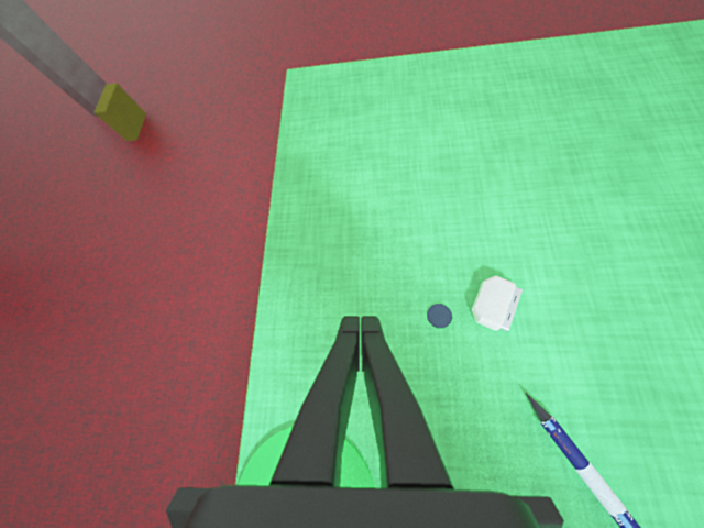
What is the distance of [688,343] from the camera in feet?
0.63

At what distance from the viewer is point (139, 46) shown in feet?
6.46

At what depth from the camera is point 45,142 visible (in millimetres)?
1737

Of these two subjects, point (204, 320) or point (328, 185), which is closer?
point (328, 185)

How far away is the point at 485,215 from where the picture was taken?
0.24 m

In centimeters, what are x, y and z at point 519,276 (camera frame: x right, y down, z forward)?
(13.6, 1.0, 22.3)

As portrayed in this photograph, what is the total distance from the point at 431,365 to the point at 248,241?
4.107ft

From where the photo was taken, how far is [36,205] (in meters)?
1.56

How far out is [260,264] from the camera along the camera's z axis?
1.26 metres

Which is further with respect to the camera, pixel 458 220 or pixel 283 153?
pixel 283 153

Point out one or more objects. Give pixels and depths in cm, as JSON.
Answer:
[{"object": "plug", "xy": [496, 304], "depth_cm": 20.5}, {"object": "coin", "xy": [439, 316], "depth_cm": 21.8}, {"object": "pen", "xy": [584, 468], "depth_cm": 17.0}]

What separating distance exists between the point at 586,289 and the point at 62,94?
299.2 centimetres

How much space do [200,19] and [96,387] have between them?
2445mm

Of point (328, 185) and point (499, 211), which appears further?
point (328, 185)

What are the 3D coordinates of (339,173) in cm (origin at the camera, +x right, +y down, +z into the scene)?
(-1.3, -9.2, 27.9)

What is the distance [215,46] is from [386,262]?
7.839 feet

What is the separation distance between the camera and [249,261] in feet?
4.19

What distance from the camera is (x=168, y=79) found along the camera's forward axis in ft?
5.91
